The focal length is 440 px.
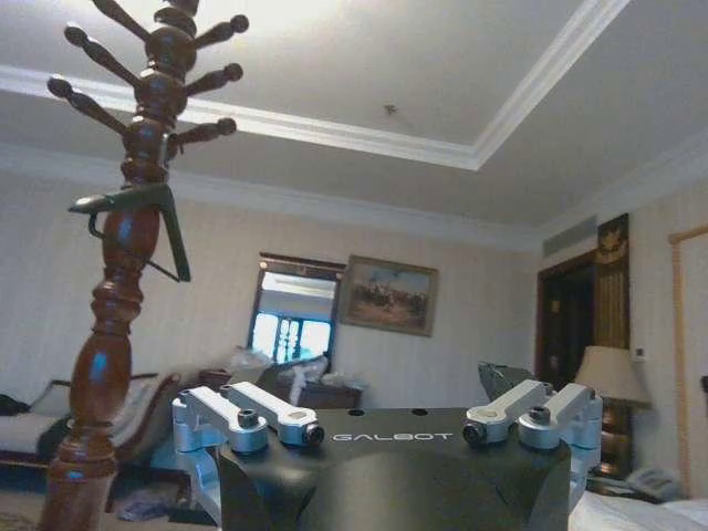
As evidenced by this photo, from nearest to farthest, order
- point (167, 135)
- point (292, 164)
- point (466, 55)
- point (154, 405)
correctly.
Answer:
1. point (167, 135)
2. point (466, 55)
3. point (154, 405)
4. point (292, 164)

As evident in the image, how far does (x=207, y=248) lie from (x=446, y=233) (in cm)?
213.3

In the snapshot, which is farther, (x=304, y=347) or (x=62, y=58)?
(x=304, y=347)

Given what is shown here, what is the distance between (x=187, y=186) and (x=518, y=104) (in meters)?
2.775

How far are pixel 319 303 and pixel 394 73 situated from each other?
6.452ft

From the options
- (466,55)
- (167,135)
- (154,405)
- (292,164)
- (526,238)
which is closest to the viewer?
(167,135)

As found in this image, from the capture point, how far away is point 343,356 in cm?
367.8

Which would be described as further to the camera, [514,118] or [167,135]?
[514,118]

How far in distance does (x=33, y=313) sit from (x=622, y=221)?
448.3cm

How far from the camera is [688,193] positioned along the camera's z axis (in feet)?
8.064

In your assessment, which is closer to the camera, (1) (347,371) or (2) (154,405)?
(2) (154,405)

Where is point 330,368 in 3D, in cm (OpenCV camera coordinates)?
(-20.5, 80.5, 359.5)

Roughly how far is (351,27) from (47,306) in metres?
3.195

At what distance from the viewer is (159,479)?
328.4cm

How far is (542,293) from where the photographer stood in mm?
3872

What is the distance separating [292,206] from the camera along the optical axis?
3904 mm

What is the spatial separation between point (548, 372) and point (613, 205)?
146.7cm

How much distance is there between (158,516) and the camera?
2.611 m

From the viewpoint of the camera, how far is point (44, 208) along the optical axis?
3655 millimetres

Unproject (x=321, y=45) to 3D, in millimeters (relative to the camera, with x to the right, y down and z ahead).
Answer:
(-176, -1174, 2256)

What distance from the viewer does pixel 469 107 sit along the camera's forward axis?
8.601 ft

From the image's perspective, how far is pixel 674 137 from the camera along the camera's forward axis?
2.477m

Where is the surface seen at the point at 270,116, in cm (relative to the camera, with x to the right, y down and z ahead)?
(-57.5, -105.1, 295.3)
